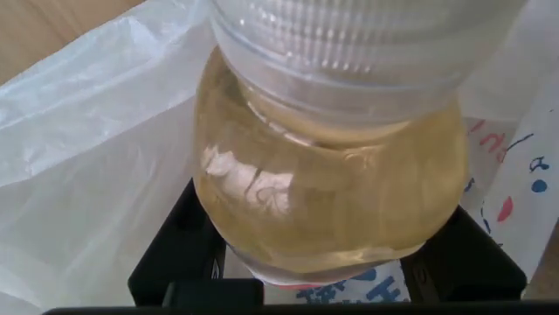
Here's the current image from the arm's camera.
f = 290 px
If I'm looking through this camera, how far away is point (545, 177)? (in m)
0.103 metres
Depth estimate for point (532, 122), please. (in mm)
113 millimetres
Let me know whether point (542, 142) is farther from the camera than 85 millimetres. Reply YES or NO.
YES
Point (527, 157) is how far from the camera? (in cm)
10.9 centimetres
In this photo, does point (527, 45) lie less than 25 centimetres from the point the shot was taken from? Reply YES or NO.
YES
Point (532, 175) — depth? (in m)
0.105 metres
